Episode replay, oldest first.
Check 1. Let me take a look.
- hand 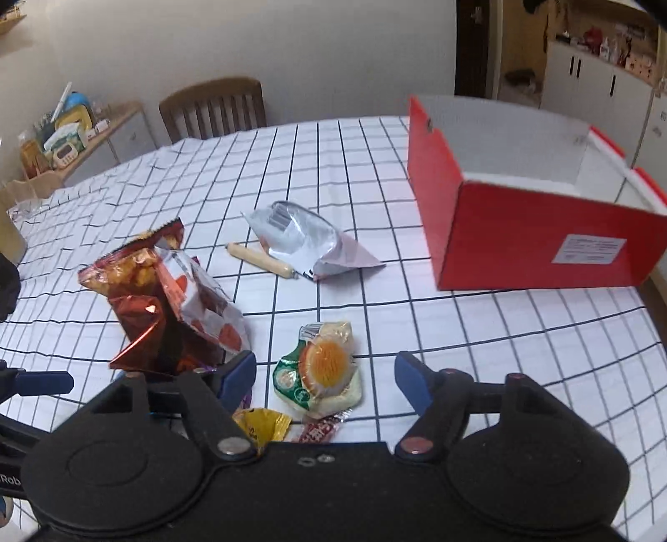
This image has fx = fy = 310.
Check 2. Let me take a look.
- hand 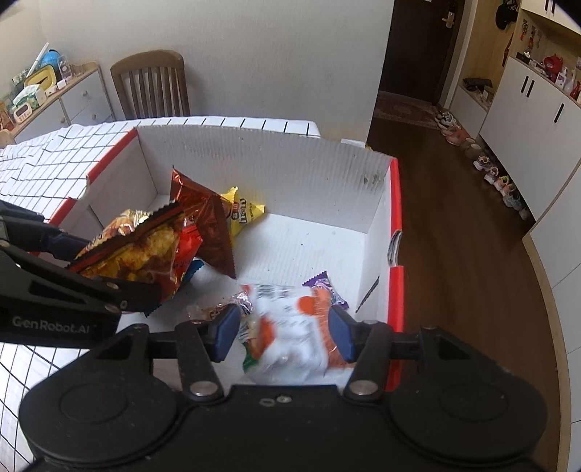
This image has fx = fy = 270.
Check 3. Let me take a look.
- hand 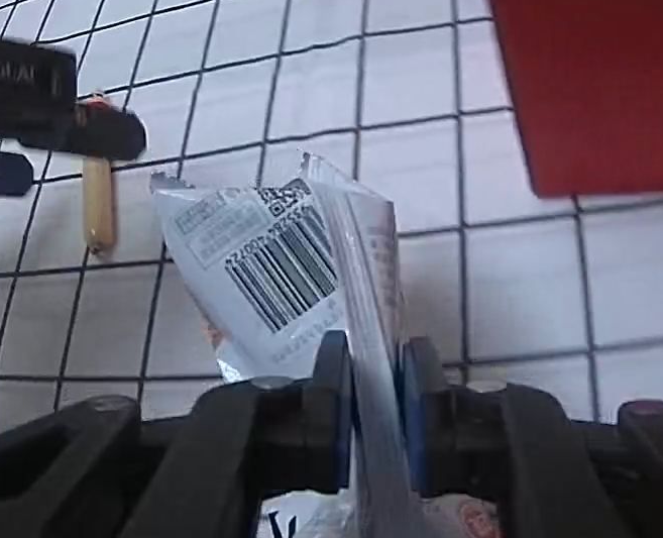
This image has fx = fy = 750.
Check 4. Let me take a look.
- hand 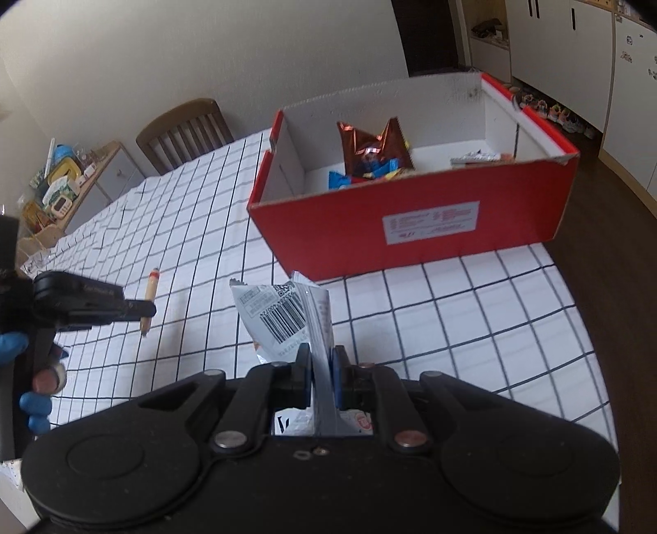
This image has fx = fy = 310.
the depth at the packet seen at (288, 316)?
15.5 centimeters

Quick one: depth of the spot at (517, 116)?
24.0 centimeters

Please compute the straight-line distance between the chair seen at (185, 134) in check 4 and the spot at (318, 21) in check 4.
72.2 centimeters

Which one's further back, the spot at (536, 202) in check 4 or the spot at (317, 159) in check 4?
the spot at (317, 159) in check 4

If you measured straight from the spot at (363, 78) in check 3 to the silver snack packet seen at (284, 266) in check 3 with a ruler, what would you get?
15.7 centimeters

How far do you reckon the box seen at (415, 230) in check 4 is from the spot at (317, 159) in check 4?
23.0 centimeters

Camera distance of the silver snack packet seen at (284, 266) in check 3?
15.7 centimeters

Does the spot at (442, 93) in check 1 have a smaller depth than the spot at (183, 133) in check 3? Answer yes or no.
no

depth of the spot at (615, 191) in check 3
23.3 centimeters

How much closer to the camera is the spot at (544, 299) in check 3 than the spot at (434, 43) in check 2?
150.5 centimeters

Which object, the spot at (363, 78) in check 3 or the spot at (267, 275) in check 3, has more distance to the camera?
the spot at (363, 78) in check 3

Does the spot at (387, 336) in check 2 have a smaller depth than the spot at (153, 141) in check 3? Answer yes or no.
yes

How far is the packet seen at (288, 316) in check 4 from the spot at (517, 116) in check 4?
30.6 centimeters

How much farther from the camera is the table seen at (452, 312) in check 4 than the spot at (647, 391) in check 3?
4.2 centimeters

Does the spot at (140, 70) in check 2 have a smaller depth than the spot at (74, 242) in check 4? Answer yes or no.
no

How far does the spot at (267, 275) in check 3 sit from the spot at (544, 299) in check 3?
10.6 centimeters

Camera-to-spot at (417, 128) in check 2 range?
197.2 centimeters

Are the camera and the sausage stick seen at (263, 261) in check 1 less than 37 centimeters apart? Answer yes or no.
yes

